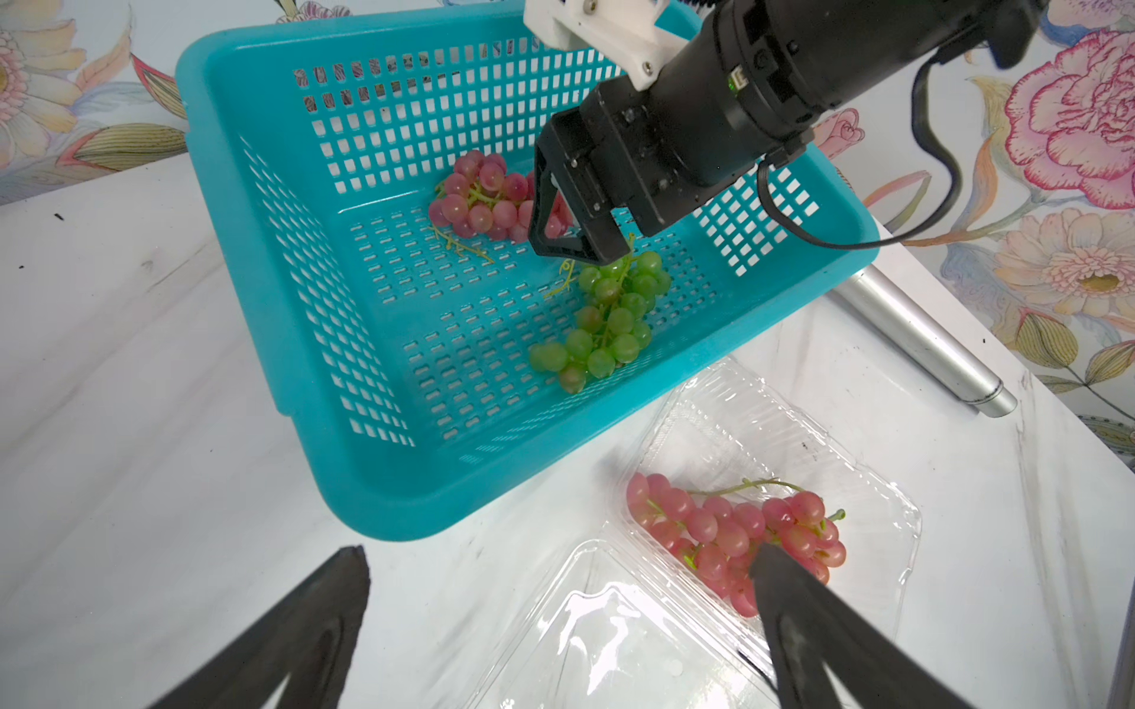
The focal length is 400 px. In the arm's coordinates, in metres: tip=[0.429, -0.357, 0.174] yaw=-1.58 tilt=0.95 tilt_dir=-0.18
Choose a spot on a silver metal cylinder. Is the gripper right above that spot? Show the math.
Silver metal cylinder: pixel (921, 343)
Where the gripper would land: (502, 562)
Gap right in the picture ≈ 0.356 m
Gap up in the picture ≈ 0.159 m
Picture right, in the arm's axes = (cos(yaw), sin(yaw)) = (cos(-1.58), sin(-1.58)) = (-0.009, -1.000)
Picture up, in the arm's axes = (-sin(yaw), cos(yaw)) = (1.000, -0.009)
Move = gap right × picture right + gap up × picture up = 0.356 × (-0.009, -1.000) + 0.159 × (1.000, -0.009) = (0.156, -0.357) m
New position = tip + move = (0.429, -0.357) + (0.156, -0.357) = (0.585, -0.714) m
Length of the move = √(0.156² + (-0.357)²) = 0.390 m
Lined up (within 0.02 m)? 0.390 ≥ 0.02, so no
